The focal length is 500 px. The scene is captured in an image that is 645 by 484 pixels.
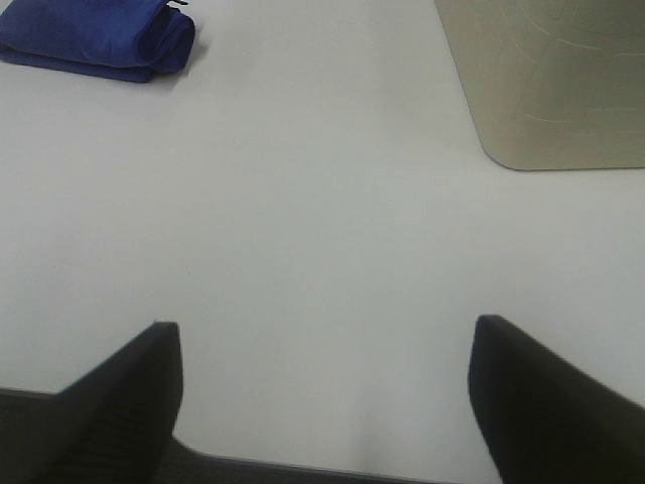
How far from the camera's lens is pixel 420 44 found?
51.6cm

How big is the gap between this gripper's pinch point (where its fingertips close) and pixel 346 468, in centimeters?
21.8

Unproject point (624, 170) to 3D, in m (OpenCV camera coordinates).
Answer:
(0.237, -0.042, 0.400)

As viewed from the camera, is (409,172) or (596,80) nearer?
(596,80)

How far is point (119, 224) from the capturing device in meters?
0.40

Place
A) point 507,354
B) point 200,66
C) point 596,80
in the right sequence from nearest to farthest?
point 507,354 < point 596,80 < point 200,66

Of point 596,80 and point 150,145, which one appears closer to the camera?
point 596,80

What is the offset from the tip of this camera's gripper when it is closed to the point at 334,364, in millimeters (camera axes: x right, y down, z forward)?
(7, 63, 220)

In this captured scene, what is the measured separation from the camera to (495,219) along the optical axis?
39.1 centimetres

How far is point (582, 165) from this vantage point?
1.266 ft

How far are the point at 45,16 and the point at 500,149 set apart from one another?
1.437 feet

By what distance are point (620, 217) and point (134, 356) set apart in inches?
15.21

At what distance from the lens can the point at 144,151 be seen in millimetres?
446

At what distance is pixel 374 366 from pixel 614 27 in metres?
0.24

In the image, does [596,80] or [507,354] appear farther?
[596,80]

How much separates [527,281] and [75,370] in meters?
0.32

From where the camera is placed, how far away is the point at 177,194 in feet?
1.38

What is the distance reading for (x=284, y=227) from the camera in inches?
15.81

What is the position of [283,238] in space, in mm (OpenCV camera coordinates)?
(-31, 11, 396)

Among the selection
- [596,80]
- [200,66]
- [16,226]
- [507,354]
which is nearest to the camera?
[507,354]

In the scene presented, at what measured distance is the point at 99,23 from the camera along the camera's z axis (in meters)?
0.48

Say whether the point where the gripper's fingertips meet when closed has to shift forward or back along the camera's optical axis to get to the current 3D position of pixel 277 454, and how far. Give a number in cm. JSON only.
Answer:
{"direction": "forward", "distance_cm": 18.9}

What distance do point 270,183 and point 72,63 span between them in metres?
0.24

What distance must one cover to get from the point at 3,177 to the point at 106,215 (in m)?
0.10

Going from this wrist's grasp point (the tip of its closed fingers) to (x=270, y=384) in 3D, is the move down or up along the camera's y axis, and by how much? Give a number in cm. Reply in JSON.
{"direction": "down", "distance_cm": 7.4}

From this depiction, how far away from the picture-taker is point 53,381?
0.34 m

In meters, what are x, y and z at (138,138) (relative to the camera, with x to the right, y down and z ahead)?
(-0.165, -0.077, 0.456)
